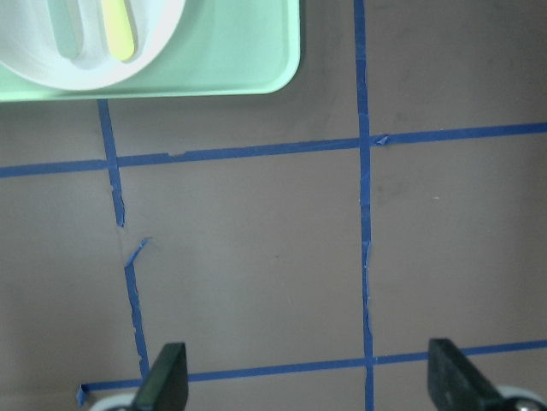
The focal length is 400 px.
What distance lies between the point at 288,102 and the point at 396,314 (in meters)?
0.249

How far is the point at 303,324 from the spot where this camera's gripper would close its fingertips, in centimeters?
27.2

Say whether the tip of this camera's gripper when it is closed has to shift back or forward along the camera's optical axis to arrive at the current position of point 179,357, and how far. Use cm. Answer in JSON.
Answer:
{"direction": "back", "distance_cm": 2.5}

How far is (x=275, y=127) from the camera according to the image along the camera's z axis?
376mm

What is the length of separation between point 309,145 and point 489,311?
0.267m

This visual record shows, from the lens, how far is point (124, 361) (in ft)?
1.385

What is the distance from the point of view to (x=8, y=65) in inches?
13.03

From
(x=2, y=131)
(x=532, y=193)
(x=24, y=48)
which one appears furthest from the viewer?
(x=532, y=193)

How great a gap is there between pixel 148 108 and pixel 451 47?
0.287 metres

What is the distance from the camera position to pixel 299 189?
39.0 cm

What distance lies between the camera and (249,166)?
0.383 m

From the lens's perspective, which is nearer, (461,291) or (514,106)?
(514,106)

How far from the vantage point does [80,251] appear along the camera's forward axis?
39.4 centimetres

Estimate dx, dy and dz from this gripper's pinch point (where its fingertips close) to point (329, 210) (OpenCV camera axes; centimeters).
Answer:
(4.3, -5.4, 23.6)

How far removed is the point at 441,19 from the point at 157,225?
0.330 m

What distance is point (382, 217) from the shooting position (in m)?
0.401

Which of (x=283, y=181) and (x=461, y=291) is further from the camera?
(x=461, y=291)

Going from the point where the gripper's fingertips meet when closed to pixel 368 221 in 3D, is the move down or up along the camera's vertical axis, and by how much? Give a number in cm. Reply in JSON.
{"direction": "up", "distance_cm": 4.3}

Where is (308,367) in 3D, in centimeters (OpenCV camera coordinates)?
(3.7, 17.6, 43.4)

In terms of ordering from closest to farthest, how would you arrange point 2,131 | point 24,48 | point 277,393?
1. point 24,48
2. point 2,131
3. point 277,393

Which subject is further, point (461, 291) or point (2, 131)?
point (461, 291)

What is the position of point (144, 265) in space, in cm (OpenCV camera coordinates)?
(-13.2, 5.9, 40.0)

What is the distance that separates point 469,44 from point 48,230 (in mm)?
439

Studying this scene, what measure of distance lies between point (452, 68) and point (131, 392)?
0.467 metres

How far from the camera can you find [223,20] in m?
0.352

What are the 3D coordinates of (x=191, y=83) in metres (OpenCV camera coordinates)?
(-0.076, -0.112, 0.362)

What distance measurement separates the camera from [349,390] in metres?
0.443
